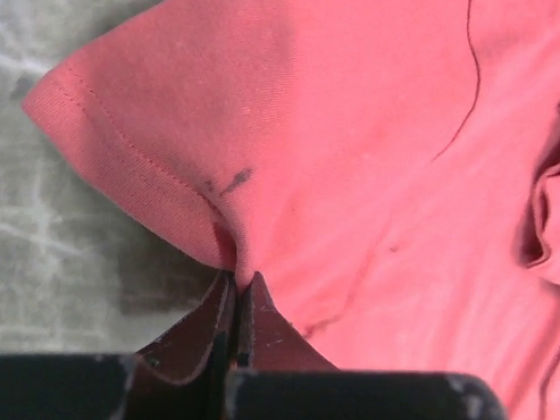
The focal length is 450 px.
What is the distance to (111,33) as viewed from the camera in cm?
14.0

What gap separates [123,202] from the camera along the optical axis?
6.18 inches

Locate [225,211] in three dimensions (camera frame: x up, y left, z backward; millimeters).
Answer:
(-1, 20, -164)

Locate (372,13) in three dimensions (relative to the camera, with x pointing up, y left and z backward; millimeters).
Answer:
(78, -37, -181)

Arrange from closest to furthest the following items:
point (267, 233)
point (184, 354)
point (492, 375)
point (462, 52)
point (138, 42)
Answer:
point (184, 354) < point (138, 42) < point (267, 233) < point (462, 52) < point (492, 375)

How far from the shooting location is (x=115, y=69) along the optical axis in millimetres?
144

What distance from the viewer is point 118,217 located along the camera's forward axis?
176mm

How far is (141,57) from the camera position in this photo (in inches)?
5.68

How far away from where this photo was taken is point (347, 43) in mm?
179

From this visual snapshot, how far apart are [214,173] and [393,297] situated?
146 mm

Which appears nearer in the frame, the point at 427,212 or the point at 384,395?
the point at 384,395

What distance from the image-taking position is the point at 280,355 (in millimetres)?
78

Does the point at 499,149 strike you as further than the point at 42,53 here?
Yes

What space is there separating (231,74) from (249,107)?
0.51 inches

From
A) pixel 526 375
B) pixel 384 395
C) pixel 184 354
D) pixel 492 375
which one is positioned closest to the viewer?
pixel 384 395

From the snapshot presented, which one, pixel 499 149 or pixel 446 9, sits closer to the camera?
pixel 446 9

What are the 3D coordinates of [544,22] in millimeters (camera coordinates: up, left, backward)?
(91, -128, -222)

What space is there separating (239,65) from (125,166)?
5.3 centimetres

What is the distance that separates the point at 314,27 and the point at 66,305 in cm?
14.9

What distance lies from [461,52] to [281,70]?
0.323 ft

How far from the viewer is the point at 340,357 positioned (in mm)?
252

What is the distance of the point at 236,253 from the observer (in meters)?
0.167

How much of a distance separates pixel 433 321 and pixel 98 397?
279 mm
